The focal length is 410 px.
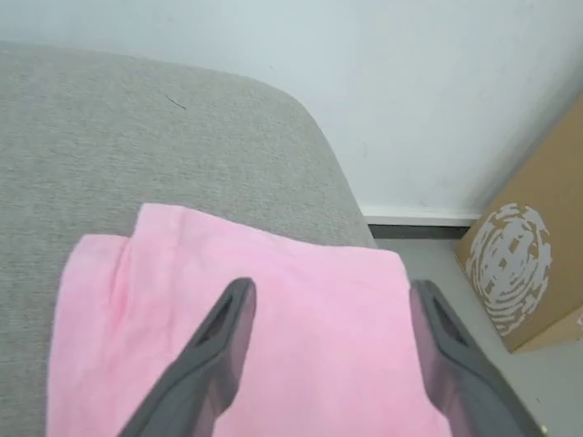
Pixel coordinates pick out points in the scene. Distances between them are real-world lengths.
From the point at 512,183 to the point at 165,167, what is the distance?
60.1 centimetres

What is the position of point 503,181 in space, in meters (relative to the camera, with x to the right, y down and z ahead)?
(0.412, -0.072, 0.756)

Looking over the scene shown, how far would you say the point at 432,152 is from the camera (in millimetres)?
666

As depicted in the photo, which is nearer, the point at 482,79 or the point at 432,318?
the point at 432,318

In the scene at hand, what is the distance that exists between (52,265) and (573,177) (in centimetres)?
64.1

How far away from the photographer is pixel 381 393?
0.188 meters

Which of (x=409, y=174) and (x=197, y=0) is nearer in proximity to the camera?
(x=197, y=0)

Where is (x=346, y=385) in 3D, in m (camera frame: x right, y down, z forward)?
(0.026, 0.080, 0.188)

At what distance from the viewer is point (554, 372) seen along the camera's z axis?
0.677 m

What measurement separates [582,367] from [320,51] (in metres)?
0.731

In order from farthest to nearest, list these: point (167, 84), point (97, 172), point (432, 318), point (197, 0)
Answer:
point (197, 0) > point (167, 84) > point (97, 172) > point (432, 318)

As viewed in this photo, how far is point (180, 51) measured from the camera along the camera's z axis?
1.592ft

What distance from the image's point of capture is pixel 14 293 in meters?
0.196

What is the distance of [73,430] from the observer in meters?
0.156

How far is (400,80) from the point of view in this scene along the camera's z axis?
21.90 inches

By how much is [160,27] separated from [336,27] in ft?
0.650

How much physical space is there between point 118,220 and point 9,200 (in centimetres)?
5.6

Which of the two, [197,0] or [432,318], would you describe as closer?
[432,318]

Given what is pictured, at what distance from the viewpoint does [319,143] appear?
393 mm

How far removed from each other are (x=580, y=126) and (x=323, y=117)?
37.1 cm

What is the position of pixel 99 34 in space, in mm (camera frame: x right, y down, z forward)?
(-203, -196, 460)

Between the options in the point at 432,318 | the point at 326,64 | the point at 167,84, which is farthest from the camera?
the point at 326,64

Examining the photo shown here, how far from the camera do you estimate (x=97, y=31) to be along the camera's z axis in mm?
457
